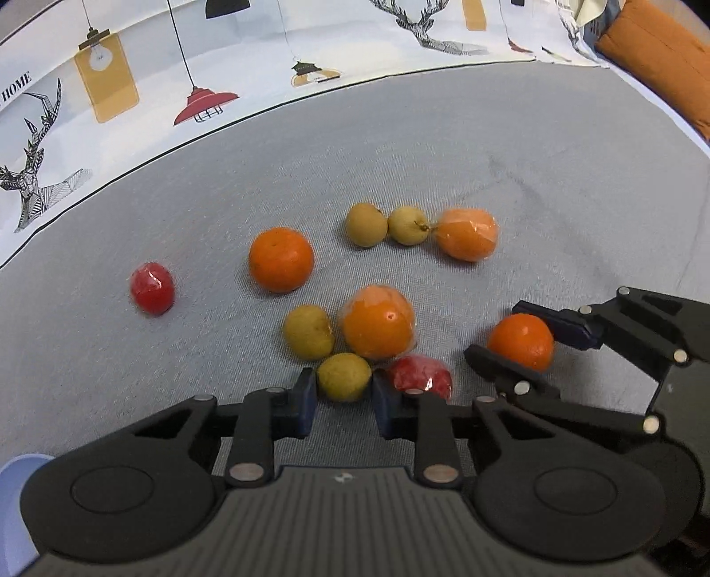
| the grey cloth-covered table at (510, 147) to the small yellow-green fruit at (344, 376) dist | 10.8 inches |
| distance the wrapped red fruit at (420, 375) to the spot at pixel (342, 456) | 2.1 inches |
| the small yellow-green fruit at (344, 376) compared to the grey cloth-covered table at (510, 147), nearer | the small yellow-green fruit |
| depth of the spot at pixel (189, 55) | 11.4 inches |
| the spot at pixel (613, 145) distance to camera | 11.7 inches |
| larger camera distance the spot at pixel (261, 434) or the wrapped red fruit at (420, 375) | the wrapped red fruit at (420, 375) |
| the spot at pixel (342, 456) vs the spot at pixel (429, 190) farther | the spot at pixel (429, 190) |
